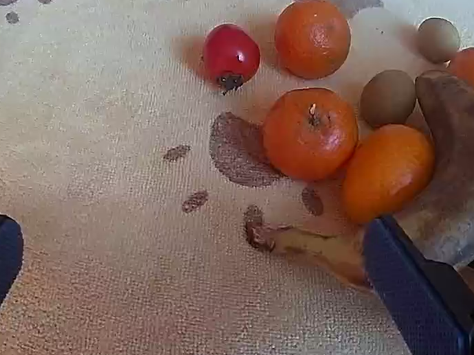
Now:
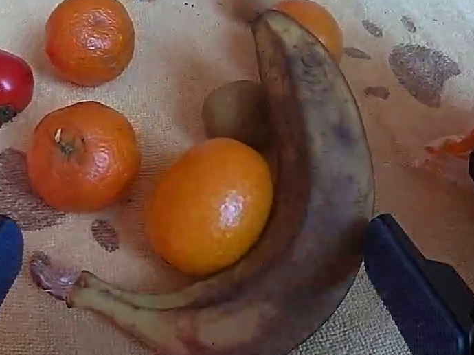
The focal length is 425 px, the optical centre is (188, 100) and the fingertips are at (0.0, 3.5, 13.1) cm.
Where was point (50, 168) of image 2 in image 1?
[296, 135]
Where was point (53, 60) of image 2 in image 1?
[281, 48]
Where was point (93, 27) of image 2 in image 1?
[327, 30]
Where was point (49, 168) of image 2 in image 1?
[295, 135]
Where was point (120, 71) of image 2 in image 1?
[333, 72]
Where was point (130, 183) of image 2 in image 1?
[346, 162]
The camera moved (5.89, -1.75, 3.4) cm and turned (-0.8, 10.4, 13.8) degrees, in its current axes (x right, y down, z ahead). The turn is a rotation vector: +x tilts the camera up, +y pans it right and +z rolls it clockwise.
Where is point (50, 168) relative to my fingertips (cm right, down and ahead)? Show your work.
Same point in image 1: (296, 135)
Lens distortion: small
With the camera's turn undone = (296, 135) rotated by (0.8, -10.4, -13.8) degrees = (222, 111)
Shift in x = 222 − 50 = 172 px
Pixels from centre = 222 − 188 = 34 px
Depth = (focal length × move right − pixels from centre × move ahead) / shift = (425 × 5.89 − 34 × 3.4) / 172 = (2503.25 − 115.6) / 172 = 2387.65 / 172 = 13.9 cm
Right of the camera ≈ -4.7 cm
Down from the camera ≈ 2.3 cm
From the fingertips = (right, down, depth) − fingertips = (-4.7, 2.3, 13.9) − (0.0, 3.5, 13.1) = (-4.7, -1.2, 0.8) cm
Would closing now pinch that exact spot? maybe
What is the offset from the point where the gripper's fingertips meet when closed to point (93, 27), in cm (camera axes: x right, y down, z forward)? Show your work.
Same point in image 1: (327, 30)
Lens distortion: small
With the camera's turn undone = (327, 30) rotated by (0.8, -10.4, -13.8) degrees = (226, 6)
Shift in x = 226 − 93 = 133 px
Pixels from centre = 226 − 188 = 38 px
Depth = (focal length × move right − pixels from centre × move ahead) / shift = (425 × 5.89 − 38 × 3.4) / 133 = (2503.25 − 129.2) / 133 = 2374.05 / 133 = 17.9 cm
Right of the camera ≈ -4.1 cm
Down from the camera ≈ -3.2 cm
From the fingertips = (right, down, depth) − fingertips = (-4.1, -3.2, 17.9) − (0.0, 3.5, 13.1) = (-4.1, -6.7, 4.8) cm
Would closing now pinch that exact spot? no
